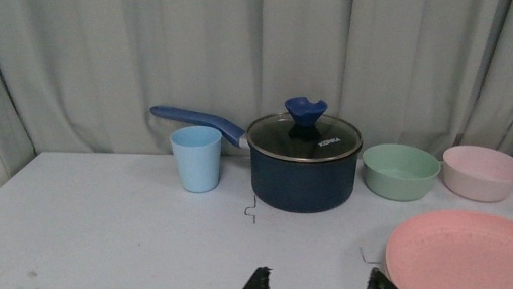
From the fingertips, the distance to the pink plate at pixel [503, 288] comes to forty-three centimetres.
